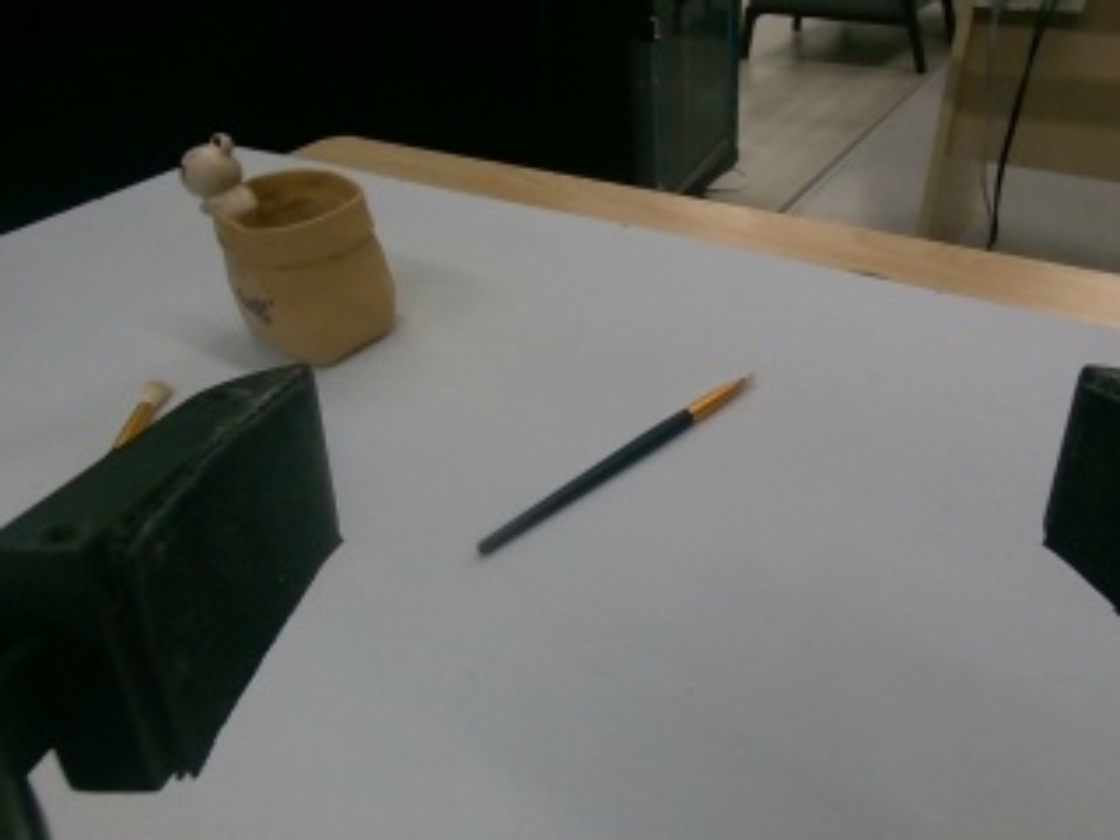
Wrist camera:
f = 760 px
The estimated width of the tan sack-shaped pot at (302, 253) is 7.4cm.
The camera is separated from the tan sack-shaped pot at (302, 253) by 34.8cm.
